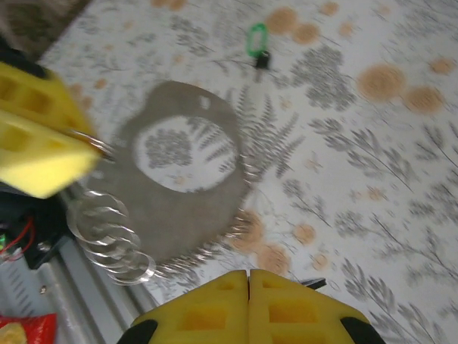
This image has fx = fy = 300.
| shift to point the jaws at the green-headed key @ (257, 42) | right by 1.7 cm / up by 6.3 cm |
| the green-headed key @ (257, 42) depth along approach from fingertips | 31.6 cm |
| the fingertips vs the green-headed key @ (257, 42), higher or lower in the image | lower |
